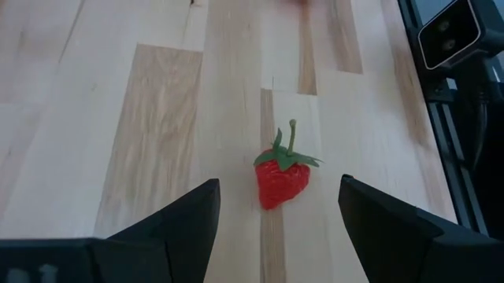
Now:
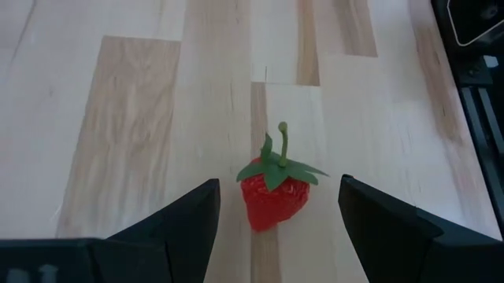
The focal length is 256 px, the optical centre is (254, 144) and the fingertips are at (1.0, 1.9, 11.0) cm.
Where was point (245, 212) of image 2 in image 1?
[257, 193]
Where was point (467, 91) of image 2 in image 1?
[433, 106]
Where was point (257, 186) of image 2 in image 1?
[270, 169]
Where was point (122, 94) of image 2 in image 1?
[153, 93]
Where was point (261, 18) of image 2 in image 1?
[269, 37]
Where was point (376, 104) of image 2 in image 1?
[362, 113]
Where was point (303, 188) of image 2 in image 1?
[306, 172]
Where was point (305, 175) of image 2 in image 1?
[309, 161]
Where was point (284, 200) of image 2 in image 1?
[290, 182]
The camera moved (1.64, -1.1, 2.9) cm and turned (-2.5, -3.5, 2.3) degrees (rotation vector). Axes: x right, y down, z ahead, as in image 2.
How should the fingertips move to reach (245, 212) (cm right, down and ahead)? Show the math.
Same point in image 1: (257, 193)
Lens distortion: small
Corrected for the turn = (257, 193) rotated by (2.5, 3.5, -2.3) degrees = (274, 181)
Disparity in y = 181 - 212 = -31 px
Pixels from centre = 181 - 144 = 37 px
Depth = (focal length · move down - pixels from centre · move ahead) / disparity = (256 · (-1.1) - 37 · 2.9) / (-31) = (-281.6 - 107.3) / (-31) = -388.9 / (-31) = 12.5 cm
Right of the camera = (x - centre x) · depth / focal length = (245 - 254) · 12.5 / 256 = -0.4 cm
Down from the camera = (y - centre y) · depth / focal length = (212 - 144) · 12.5 / 256 = 3.3 cm
Offset = (right, down, depth) - fingertips = (-0.4, 3.3, 12.5) - (1.0, 1.9, 11.0) = (-1.4, 1.4, 1.5) cm
Would closing now pinch that exact spot? no
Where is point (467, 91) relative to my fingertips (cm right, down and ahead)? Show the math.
Same point in image 1: (433, 106)
Lens distortion: small
Corrected for the turn = (433, 106) rotated by (2.5, 3.5, -2.3) degrees = (457, 85)
Disparity in x = 457 - 467 = -10 px
Pixels from centre = 457 - 254 = 203 px
Depth = (focal length · move right - pixels from centre · move ahead) / disparity = (256 · 1.64 - 203 · 2.9) / (-10) = (419.84 - 588.7) / (-10) = -168.86 / (-10) = 16.9 cm
Right of the camera ≈ 14.3 cm
Down from the camera ≈ -3.6 cm
Offset = (right, down, depth) - fingertips = (14.3, -3.6, 16.9) - (1.0, 1.9, 11.0) = (13.3, -5.5, 5.9) cm
Would closing now pinch that exact spot? no
